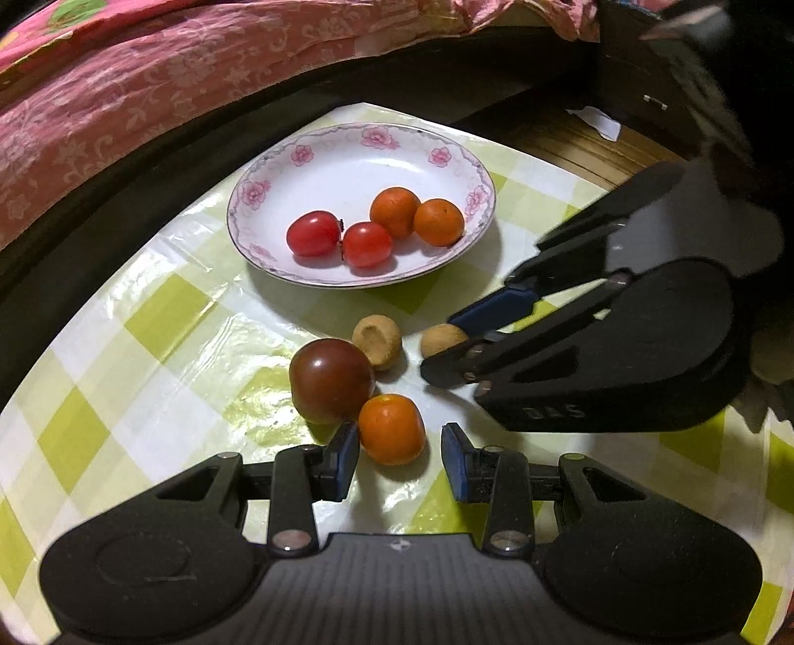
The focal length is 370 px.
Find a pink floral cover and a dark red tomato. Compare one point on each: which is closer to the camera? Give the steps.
Pink floral cover: at (148, 89), depth ≈ 18.6 cm
Dark red tomato: at (331, 379), depth ≈ 15.8 cm
Compare the depths: 15.8 < 18.6
Answer: dark red tomato
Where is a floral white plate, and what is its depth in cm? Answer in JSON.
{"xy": [347, 164], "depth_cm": 27.9}
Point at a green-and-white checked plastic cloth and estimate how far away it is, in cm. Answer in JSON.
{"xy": [164, 317], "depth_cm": 21.2}
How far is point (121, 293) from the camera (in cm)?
21.8
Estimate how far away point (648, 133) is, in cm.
96.4
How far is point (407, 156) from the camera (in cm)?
27.7
